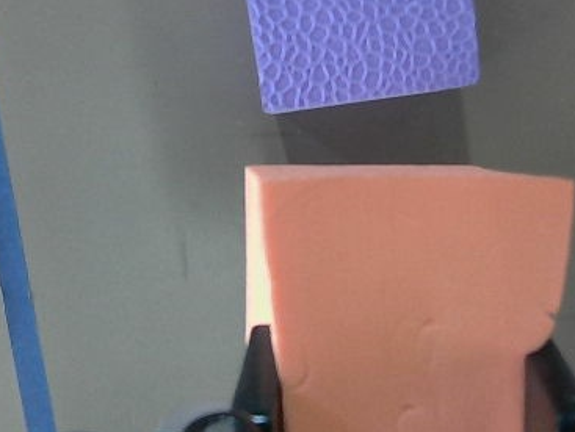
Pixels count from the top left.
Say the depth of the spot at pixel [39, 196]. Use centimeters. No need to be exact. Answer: 26 centimeters
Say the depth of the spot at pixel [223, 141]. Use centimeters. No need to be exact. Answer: 26 centimeters
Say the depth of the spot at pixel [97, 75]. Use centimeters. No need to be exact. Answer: 25 centimeters
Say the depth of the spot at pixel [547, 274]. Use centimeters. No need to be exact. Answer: 13 centimeters
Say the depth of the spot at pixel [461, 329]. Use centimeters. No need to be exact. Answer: 14 centimeters
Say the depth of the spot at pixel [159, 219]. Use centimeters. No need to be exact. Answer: 26 centimeters
